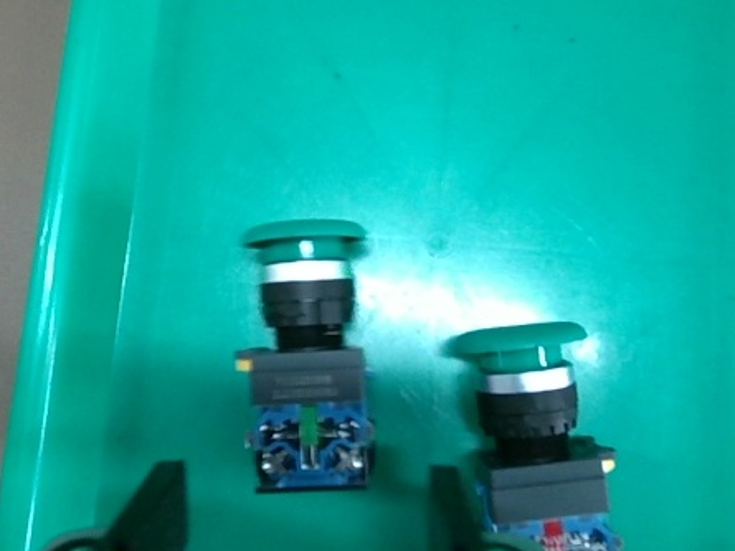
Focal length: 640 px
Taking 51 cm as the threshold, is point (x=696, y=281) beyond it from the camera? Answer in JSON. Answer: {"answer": false}
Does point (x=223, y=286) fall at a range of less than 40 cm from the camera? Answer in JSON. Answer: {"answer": true}
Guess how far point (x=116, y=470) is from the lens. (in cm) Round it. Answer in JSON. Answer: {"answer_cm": 21}
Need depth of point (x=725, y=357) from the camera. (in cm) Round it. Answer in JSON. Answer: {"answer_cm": 21}
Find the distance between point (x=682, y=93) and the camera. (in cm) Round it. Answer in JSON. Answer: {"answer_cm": 22}
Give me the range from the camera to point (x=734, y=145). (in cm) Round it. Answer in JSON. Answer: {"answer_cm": 22}
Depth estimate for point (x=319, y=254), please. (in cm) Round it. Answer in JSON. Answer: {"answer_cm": 19}
